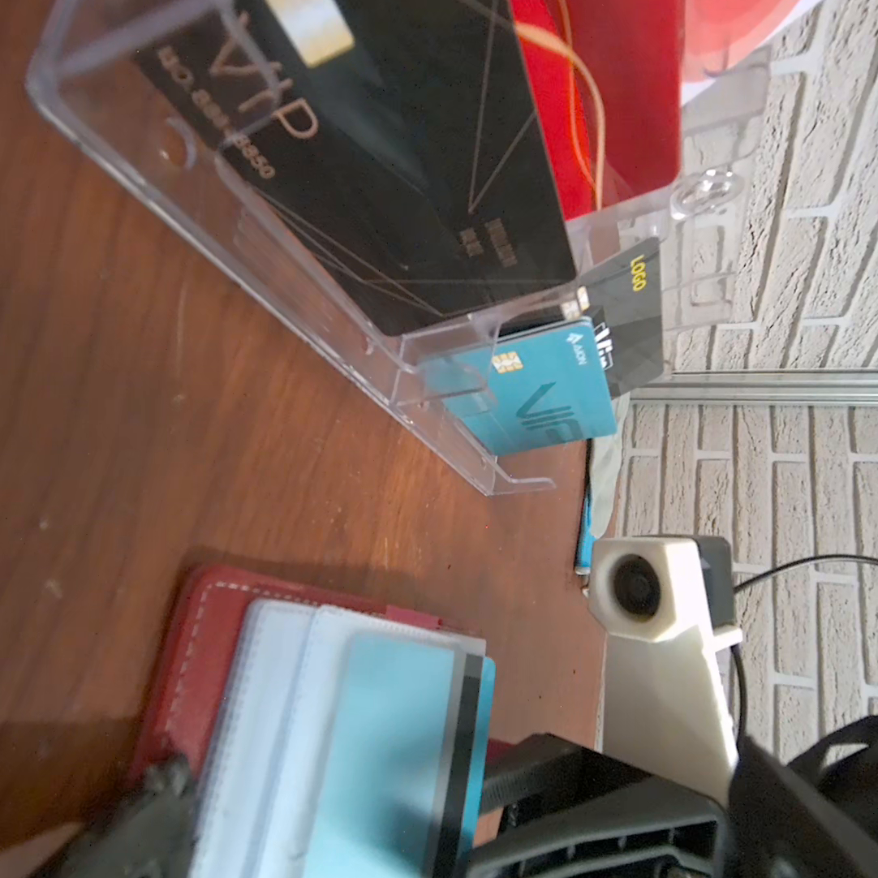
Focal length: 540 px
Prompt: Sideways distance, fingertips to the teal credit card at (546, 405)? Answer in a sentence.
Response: Seen from the wrist camera, the teal credit card at (546, 405) is offset from the fingertips by 3.3 centimetres to the right.

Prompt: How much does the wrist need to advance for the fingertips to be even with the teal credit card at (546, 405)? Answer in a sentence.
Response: The remaining forward travel before the fingers are even with the teal credit card at (546, 405) is 13.0 centimetres.

